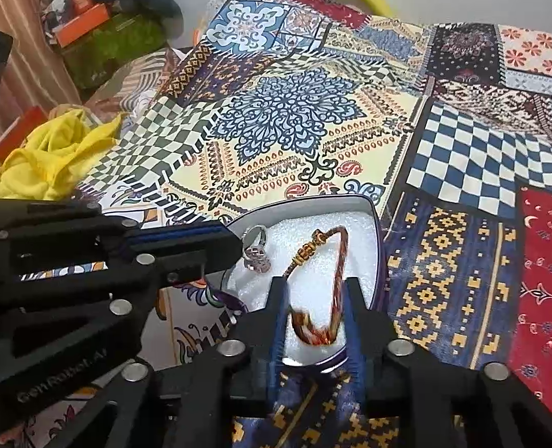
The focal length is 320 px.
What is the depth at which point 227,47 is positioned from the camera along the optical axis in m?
0.479

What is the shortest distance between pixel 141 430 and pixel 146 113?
0.468m

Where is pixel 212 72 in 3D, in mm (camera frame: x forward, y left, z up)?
(454, 106, 237)

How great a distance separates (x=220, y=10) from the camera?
48.8 centimetres

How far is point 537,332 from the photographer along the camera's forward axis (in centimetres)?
11.6

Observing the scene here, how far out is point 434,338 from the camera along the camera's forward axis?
0.456 feet

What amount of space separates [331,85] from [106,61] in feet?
4.794

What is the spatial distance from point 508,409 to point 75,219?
171mm

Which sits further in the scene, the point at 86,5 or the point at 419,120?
the point at 86,5

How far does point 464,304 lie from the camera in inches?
5.66

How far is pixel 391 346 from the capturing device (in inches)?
3.02

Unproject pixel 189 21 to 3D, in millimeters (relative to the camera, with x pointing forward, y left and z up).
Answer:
(1385, 491, 1061)

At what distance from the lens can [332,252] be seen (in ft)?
0.544

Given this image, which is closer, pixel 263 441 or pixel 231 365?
pixel 231 365

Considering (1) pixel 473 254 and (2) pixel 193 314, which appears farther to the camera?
(2) pixel 193 314

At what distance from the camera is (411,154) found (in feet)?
0.681

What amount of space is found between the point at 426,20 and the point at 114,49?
4.680ft

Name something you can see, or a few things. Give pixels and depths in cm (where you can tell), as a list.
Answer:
- patchwork bedspread (463,159): 20.0 cm
- open jewelry box (373,225): 16.2 cm
- silver ring (255,248)
